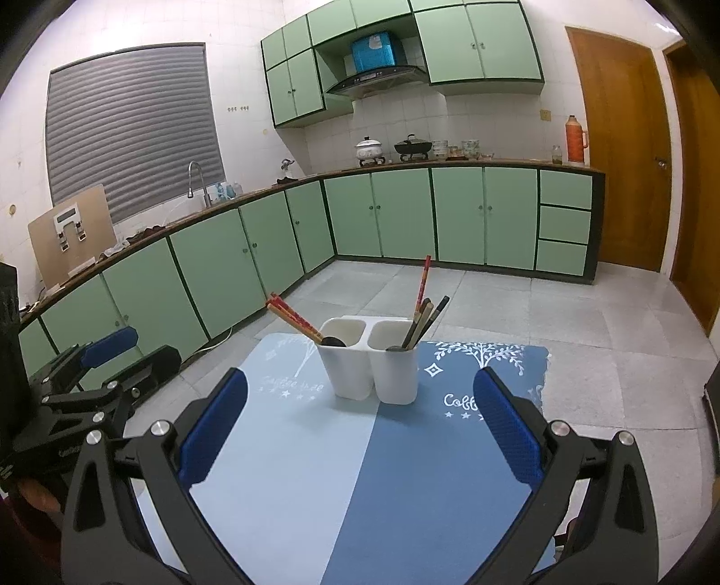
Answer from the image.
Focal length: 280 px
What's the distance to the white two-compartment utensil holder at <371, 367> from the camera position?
~0.391 meters
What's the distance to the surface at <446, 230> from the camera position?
~1.855 meters
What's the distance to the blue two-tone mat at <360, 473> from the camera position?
~0.317 meters
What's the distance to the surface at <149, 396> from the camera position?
~1.180 meters
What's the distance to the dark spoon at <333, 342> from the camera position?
~0.392 meters
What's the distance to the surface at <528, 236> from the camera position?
~1.540 meters
